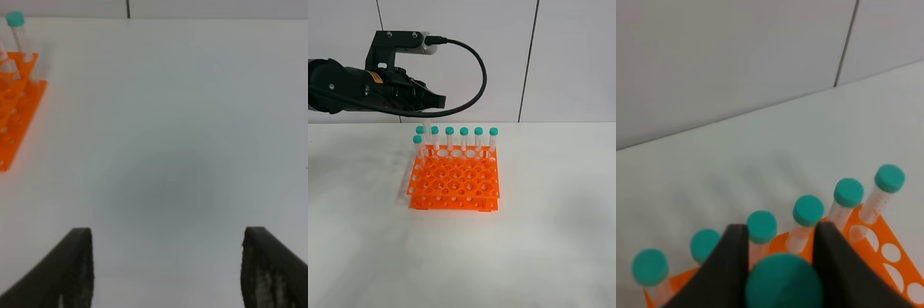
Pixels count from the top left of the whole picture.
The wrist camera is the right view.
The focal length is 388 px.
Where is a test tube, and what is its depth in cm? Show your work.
Position in the image: (784, 288)
Edge pixels: (747, 280), (819, 280)
Size in the image = 819 - 747 = 72 px
True size ~ 1.8 cm
Distance = focal length * true size / size in the image = 388 * 1.8 / 72 = 9.7 cm
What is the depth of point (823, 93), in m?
0.45
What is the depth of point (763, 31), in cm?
35.7
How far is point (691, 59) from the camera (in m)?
0.35
